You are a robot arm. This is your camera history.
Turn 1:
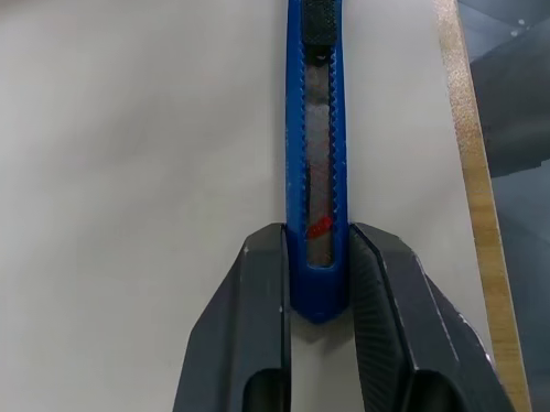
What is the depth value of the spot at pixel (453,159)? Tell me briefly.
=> Estimated at 4.0 inches.
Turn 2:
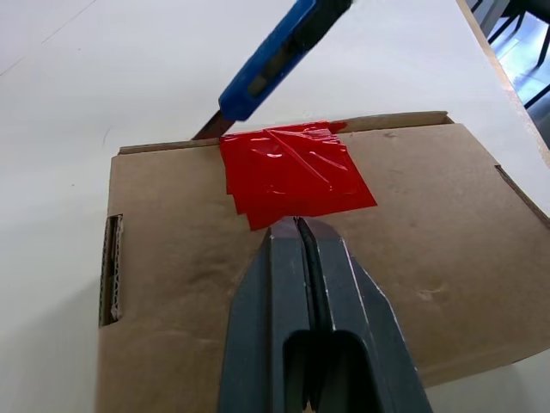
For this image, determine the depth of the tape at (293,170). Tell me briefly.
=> Looks like 4.9 inches.
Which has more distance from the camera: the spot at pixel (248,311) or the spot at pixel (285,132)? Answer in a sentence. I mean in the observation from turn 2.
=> The spot at pixel (285,132) is the more distant one.
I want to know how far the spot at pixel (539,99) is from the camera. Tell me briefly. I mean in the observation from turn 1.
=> Around 10.5 inches.
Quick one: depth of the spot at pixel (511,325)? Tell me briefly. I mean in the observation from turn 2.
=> 3.6 inches.
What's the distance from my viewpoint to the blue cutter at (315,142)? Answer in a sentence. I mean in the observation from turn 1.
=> I'd estimate 4.2 inches.
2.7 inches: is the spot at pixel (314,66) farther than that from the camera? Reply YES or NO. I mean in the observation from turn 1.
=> YES
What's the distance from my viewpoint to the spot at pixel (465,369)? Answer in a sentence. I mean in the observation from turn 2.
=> It's about 3.5 inches away.
